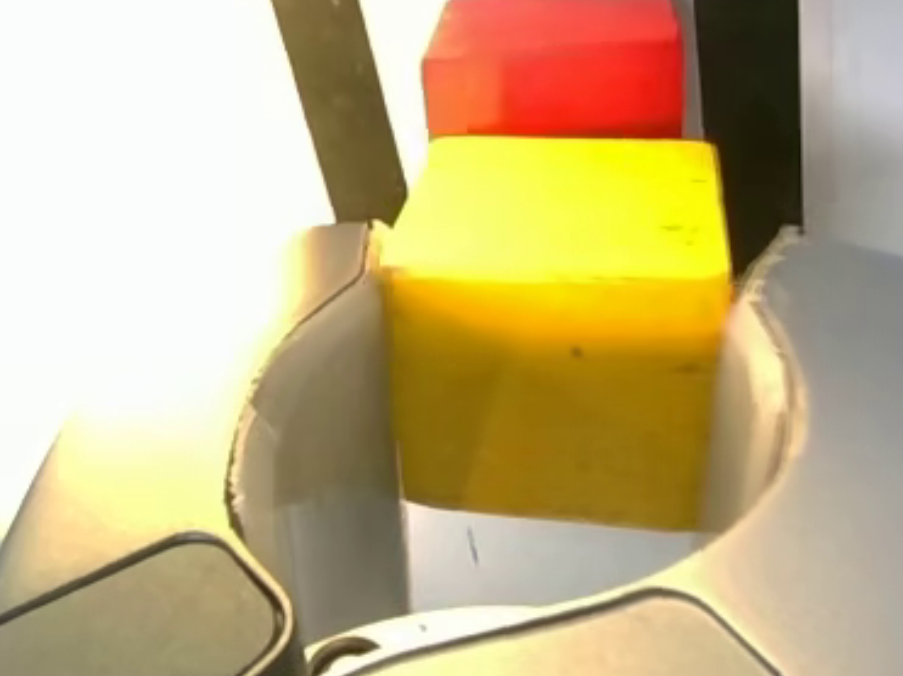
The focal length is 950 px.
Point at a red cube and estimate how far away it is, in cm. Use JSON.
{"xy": [553, 62], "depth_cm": 14.5}
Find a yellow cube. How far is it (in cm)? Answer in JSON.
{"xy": [558, 324], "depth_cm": 11.3}
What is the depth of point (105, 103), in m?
0.205
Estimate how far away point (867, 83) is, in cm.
17.7
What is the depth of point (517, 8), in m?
0.166
